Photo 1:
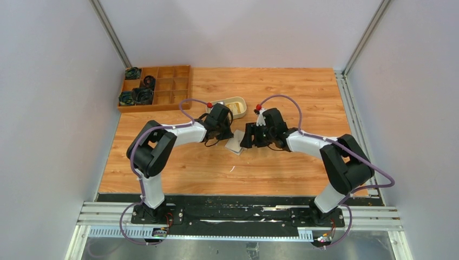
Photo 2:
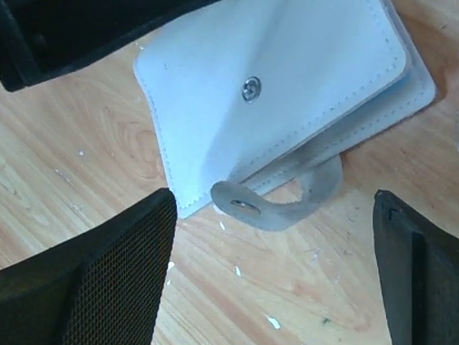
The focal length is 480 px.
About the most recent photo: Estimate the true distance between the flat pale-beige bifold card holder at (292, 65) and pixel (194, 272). Approximately 119 millimetres.
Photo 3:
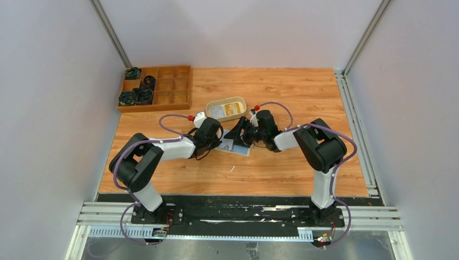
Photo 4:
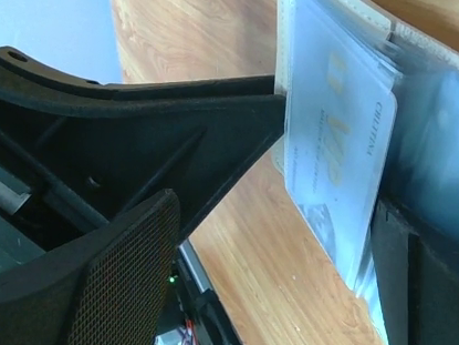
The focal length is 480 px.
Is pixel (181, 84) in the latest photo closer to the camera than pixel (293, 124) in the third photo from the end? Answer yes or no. No.
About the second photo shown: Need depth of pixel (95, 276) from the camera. Approximately 94 millimetres.
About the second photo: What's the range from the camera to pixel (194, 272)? Approximately 229 millimetres.
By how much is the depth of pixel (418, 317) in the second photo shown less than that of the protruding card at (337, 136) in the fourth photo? 44 millimetres.
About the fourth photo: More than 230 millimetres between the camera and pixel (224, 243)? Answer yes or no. Yes.
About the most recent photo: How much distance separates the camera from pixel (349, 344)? Approximately 204 millimetres.
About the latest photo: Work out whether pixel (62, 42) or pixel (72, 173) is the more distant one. Pixel (62, 42).
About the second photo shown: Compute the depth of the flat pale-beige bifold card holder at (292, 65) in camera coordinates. Approximately 150 millimetres.
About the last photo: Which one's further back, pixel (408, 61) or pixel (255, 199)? Pixel (255, 199).
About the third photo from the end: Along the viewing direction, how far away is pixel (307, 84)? Approximately 146 millimetres.
